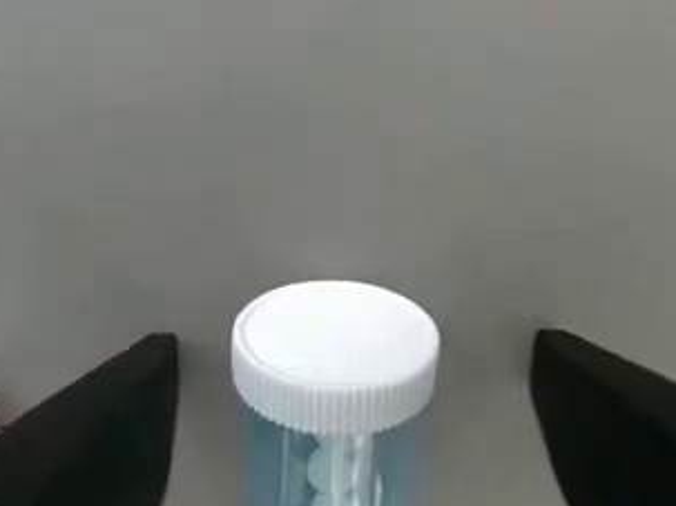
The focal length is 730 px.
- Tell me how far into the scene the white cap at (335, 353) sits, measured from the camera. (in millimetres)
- around 87 millimeters
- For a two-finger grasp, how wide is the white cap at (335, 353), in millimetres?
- around 25 millimeters
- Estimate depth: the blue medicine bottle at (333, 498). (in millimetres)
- around 101 millimeters
